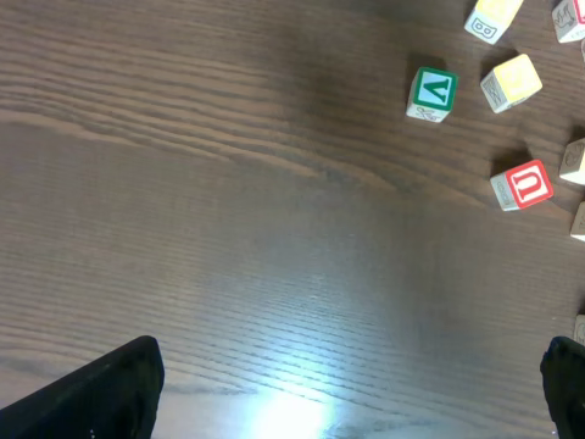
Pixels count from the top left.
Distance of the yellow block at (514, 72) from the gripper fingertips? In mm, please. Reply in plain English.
Close to 281 mm.
